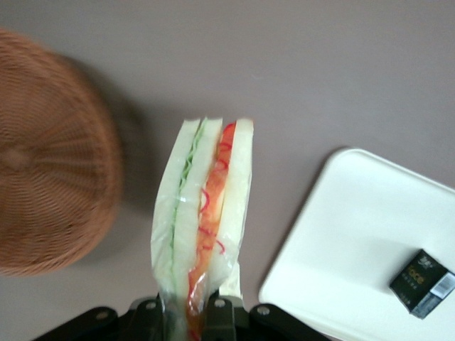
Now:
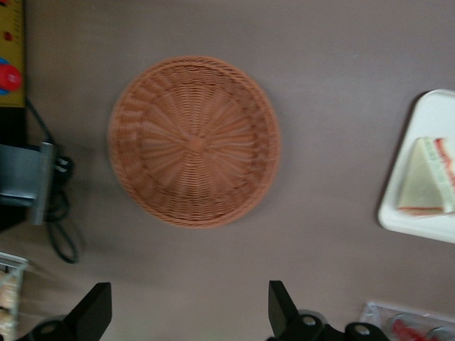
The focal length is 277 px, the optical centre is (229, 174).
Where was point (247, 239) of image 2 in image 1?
[89, 291]
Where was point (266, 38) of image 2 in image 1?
[131, 24]
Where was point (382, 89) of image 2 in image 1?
[286, 131]
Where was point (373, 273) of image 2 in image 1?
out of view
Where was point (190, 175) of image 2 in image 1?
[6, 199]
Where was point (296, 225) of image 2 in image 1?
[154, 286]
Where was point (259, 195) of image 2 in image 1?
[84, 250]
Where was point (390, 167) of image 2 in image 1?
[285, 235]
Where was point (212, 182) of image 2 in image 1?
[38, 213]
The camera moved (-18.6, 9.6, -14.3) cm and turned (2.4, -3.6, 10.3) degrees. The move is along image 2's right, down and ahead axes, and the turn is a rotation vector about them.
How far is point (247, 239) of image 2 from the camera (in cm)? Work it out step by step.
Same point in image 1: (89, 291)
Lens distortion: small
Without the rotation = (89, 291) rotated by (-2.4, 3.6, -10.3) degrees = (131, 323)
Parallax in x = 131 - 247 = -116 px
Pixels from centre = 131 - 229 = -98 px
Depth = (focal length * move right - pixels from centre * move ahead) / parallax = (277 * (-18.6) - (-98) * (-14.3)) / (-116) = (-5152.2 - 1401.4) / (-116) = -6553.6 / (-116) = 56.5 cm
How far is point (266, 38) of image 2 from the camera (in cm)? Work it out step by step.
Same point in image 1: (131, 24)
Lens distortion: small
Without the rotation = (131, 24) rotated by (-2.4, 3.6, -10.3) degrees = (129, 59)
Parallax in x = 129 - 266 = -137 px
Pixels from centre = 129 - 229 = -100 px
Depth = (focal length * move right - pixels from centre * move ahead) / parallax = (277 * (-18.6) - (-100) * (-14.3)) / (-137) = (-5152.2 - 1430) / (-137) = -6582.2 / (-137) = 48.0 cm
